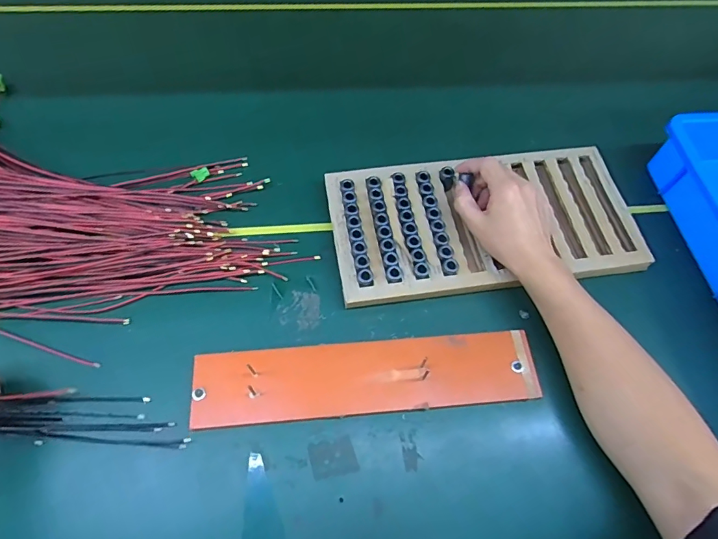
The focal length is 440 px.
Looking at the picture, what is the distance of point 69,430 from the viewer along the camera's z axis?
0.414 metres

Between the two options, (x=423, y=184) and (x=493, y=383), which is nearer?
(x=493, y=383)

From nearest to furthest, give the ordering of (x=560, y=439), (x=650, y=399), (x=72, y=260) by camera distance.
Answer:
(x=650, y=399), (x=560, y=439), (x=72, y=260)

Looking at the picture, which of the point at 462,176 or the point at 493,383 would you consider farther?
the point at 462,176

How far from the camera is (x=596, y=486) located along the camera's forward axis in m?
0.407

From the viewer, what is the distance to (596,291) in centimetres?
53.0

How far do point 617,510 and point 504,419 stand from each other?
0.385ft

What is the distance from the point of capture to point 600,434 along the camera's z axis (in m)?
0.417

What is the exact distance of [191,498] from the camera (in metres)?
0.396

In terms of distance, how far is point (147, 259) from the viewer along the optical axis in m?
0.492

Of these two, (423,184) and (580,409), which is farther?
(423,184)

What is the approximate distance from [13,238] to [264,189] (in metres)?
0.274

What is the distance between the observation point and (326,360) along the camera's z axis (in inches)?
17.57

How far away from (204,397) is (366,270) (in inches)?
8.06

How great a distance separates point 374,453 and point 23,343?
0.367m

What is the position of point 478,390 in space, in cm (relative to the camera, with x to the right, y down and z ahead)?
(12.2, 12.4, 45.2)

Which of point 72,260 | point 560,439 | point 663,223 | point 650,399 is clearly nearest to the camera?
point 650,399

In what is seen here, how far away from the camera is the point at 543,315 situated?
45.8 cm

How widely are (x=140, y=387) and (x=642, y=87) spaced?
1.165 m

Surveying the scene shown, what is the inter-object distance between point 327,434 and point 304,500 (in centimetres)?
6.0

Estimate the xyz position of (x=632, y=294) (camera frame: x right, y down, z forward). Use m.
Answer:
(0.320, 0.029, 0.518)

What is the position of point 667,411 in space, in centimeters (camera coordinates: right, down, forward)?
(26.8, 12.3, 38.4)

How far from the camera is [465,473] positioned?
16.49 inches
